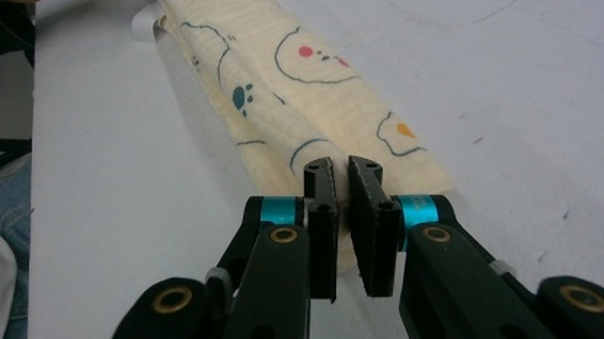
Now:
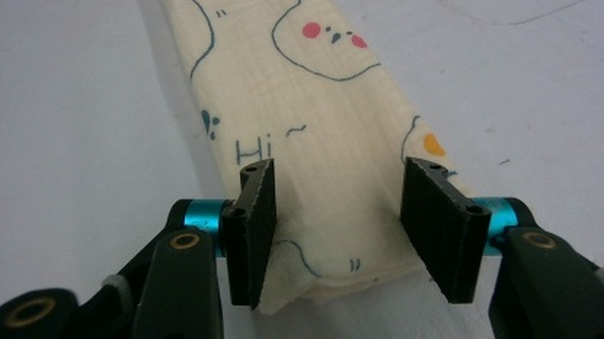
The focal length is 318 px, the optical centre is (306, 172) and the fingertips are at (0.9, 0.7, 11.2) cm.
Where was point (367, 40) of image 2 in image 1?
[349, 62]
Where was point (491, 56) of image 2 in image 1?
[458, 53]
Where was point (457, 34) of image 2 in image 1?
[427, 41]
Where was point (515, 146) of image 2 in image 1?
[487, 125]
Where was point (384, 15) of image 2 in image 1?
[363, 39]
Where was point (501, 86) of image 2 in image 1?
[470, 77]
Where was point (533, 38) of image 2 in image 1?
[496, 30]
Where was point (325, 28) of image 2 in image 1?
[316, 51]
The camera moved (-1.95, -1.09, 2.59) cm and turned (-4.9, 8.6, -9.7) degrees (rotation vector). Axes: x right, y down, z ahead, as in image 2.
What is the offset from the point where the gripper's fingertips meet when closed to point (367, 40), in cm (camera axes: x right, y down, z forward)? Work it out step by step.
In image 1: (349, 62)
Lens distortion: small
With the camera's turn undone = (349, 62) rotated by (4.9, -8.6, 9.7) degrees = (322, 37)
Shift in x = 322 - 367 = -45 px
Pixels from centre = 322 - 306 = 16 px
Depth = (focal length × move right - pixels from centre × move ahead) / shift = (318 × (-1.95) - 16 × 2.59) / (-45) = (-620.1 - 41.44) / (-45) = -661.54 / (-45) = 14.7 cm
Right of the camera = (x - centre x) × depth / focal length = (367 - 306) × 14.7 / 318 = 2.8 cm
Down from the camera = (y - centre y) × depth / focal length = (40 - 172) × 14.7 / 318 = -6.1 cm
From the fingertips = (right, down, depth) - fingertips = (2.8, -6.1, 14.7) - (0.9, 0.7, 11.2) = (1.9, -6.8, 3.5) cm
Would closing now pinch that exact spot? no
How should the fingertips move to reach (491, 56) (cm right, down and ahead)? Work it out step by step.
In image 1: (458, 53)
Lens distortion: small
With the camera's turn undone = (458, 53) rotated by (4.9, -8.6, 9.7) degrees = (426, 53)
Shift in x = 426 - 491 = -65 px
Pixels from centre = 426 - 306 = 120 px
Depth = (focal length × move right - pixels from centre × move ahead) / shift = (318 × (-1.95) - 120 × 2.59) / (-65) = (-620.1 - 310.8) / (-65) = -930.9 / (-65) = 14.3 cm
Right of the camera = (x - centre x) × depth / focal length = (491 - 306) × 14.3 / 318 = 8.3 cm
Down from the camera = (y - centre y) × depth / focal length = (56 - 172) × 14.3 / 318 = -5.2 cm
From the fingertips = (right, down, depth) - fingertips = (8.3, -5.2, 14.3) - (0.9, 0.7, 11.2) = (7.4, -5.9, 3.1) cm
Would closing now pinch that exact spot? no
